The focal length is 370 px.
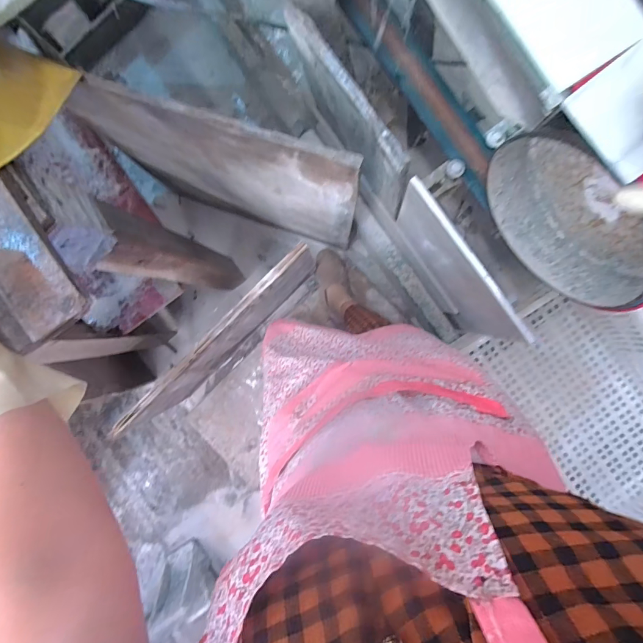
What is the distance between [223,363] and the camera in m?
1.156

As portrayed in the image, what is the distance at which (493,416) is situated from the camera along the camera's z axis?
14.67 inches

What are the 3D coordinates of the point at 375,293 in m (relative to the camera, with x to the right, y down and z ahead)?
(0.161, -0.083, 1.102)

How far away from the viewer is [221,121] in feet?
1.756

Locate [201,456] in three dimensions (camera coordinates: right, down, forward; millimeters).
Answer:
(-380, 427, 1170)

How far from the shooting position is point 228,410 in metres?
1.150

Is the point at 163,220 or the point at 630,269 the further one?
the point at 163,220

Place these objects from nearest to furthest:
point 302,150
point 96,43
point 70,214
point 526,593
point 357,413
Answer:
point 526,593 → point 357,413 → point 70,214 → point 302,150 → point 96,43

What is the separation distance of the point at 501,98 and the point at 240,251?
854 mm

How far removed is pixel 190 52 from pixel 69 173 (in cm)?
63.0

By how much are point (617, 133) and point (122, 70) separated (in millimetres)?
1386

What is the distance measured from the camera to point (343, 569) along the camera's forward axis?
0.667ft

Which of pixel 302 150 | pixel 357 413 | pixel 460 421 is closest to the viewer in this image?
pixel 460 421

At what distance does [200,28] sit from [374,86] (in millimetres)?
581

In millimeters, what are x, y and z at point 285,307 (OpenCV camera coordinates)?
(-111, -44, 1130)

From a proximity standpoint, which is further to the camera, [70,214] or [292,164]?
[292,164]

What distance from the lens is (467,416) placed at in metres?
0.360

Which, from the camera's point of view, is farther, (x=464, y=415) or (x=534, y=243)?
(x=534, y=243)

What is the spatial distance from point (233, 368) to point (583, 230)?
0.940 m

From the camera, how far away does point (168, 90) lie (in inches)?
45.52

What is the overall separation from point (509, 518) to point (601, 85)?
1.285ft

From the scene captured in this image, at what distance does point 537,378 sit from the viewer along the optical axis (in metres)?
0.910

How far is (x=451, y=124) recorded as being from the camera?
632 millimetres
